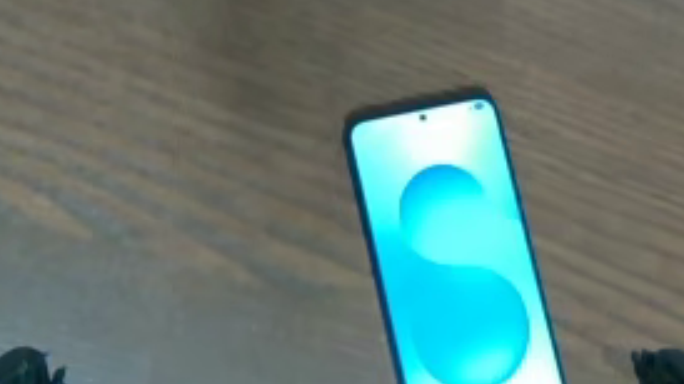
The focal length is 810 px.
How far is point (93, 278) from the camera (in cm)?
33.7
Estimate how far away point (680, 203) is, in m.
0.406
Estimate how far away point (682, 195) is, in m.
0.407
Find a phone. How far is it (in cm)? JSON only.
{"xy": [468, 320], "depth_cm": 36.1}
